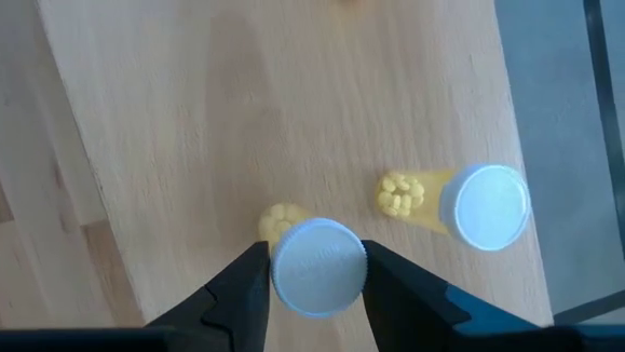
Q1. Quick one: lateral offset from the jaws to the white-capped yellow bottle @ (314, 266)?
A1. Compared with the fingertips, the white-capped yellow bottle @ (314, 266) sits off to the side by 0.3 cm to the left.

